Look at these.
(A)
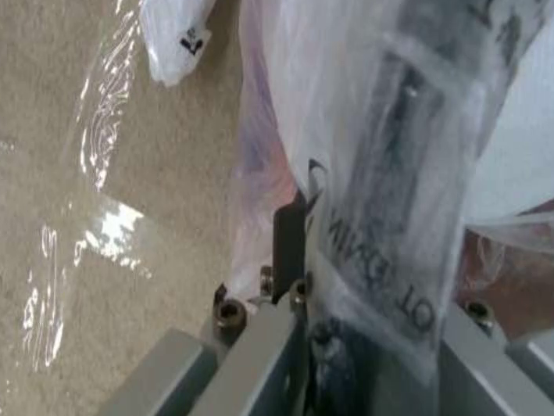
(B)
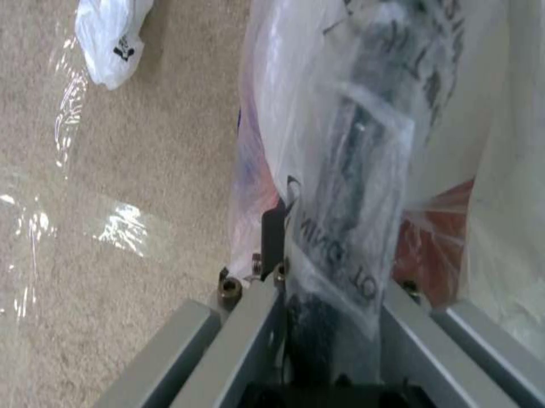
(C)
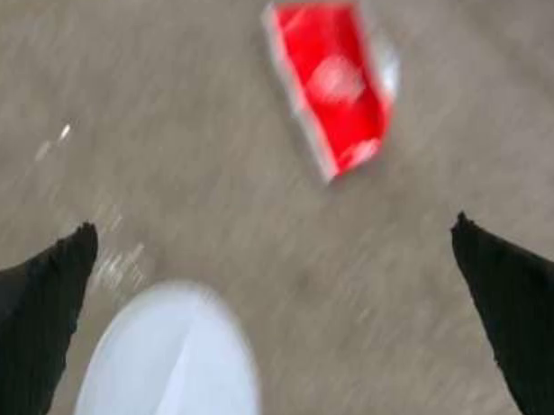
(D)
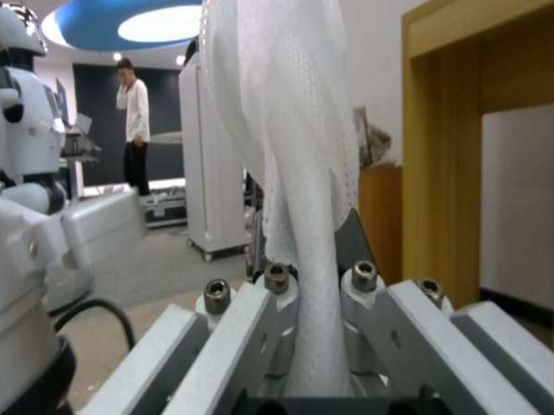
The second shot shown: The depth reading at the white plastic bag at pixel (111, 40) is 248 millimetres.
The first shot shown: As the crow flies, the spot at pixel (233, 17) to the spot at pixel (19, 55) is 187 millimetres.
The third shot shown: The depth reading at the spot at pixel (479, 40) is 632 millimetres.
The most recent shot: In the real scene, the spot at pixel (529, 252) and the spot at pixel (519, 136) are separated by 302 millimetres, point to point.
